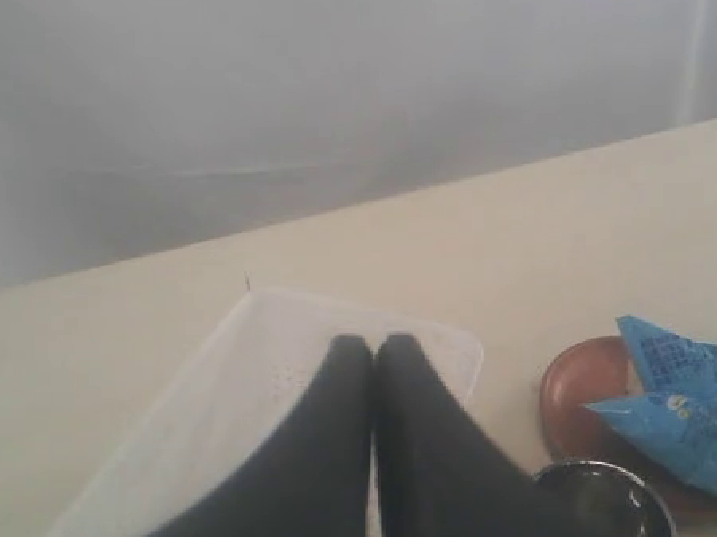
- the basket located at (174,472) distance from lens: 17.3in.
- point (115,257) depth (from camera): 38.9in.
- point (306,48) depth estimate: 36.8in.
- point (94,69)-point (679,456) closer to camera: Point (679,456).
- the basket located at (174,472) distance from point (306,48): 24.5in.
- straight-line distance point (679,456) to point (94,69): 27.5in.
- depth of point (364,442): 3.5in.
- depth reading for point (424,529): 2.7in.
